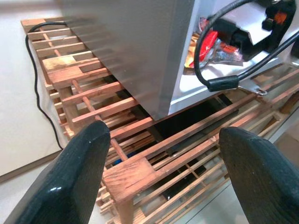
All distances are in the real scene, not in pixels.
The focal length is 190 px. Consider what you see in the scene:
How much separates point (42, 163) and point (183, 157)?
0.806m

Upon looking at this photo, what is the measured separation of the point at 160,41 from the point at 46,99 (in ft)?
1.863

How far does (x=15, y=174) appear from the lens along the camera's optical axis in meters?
0.786

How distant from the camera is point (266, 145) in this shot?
0.230 feet

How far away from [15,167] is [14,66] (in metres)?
0.484

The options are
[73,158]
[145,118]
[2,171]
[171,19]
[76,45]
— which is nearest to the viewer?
[73,158]

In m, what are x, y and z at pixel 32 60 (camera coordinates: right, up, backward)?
(-0.320, 0.139, -0.505)

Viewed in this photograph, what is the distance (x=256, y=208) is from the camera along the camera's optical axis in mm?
69

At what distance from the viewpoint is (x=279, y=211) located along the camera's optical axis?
5.8cm

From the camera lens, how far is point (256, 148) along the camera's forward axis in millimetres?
70

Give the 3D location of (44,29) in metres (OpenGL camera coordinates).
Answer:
(-0.241, 0.188, -0.426)

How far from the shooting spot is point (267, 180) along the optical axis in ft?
0.204

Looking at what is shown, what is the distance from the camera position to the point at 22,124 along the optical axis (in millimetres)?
636

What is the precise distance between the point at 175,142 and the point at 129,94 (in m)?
0.114

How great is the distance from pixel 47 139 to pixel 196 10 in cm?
77.6

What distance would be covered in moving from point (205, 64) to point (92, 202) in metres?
0.269

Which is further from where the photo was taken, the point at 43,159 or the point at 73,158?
the point at 43,159

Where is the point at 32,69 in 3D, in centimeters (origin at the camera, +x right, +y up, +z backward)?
(-33.3, 12.2, -52.9)

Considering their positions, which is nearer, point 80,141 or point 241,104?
point 80,141

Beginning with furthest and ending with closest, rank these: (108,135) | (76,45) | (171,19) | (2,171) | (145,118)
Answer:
(2,171) > (76,45) > (145,118) > (171,19) > (108,135)

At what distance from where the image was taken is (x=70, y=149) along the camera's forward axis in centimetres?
6.8

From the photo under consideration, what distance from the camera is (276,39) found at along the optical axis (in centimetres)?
23.1

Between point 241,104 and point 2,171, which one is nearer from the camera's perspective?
point 241,104
